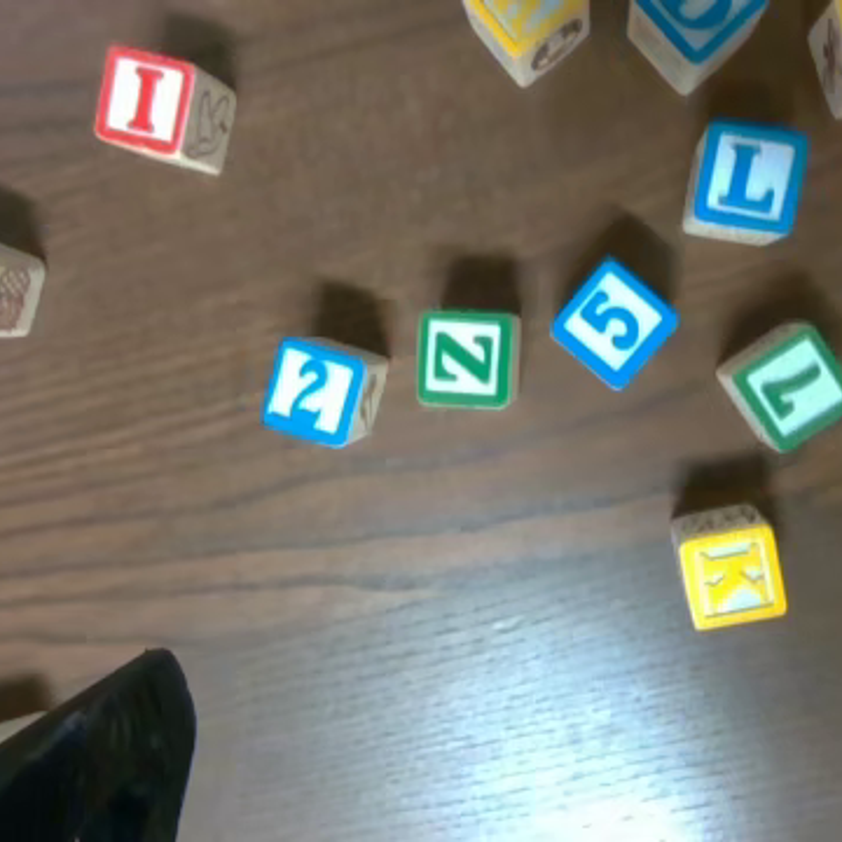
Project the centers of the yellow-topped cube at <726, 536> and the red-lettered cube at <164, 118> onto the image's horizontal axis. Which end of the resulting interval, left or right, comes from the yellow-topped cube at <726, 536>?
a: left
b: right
b: right
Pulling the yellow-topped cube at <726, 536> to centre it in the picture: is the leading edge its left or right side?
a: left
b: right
a: left
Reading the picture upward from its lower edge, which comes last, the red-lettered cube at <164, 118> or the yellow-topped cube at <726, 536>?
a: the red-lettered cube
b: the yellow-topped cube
a: the red-lettered cube
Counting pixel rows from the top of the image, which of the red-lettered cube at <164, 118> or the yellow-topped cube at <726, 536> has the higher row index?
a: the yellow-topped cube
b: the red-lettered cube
a: the yellow-topped cube
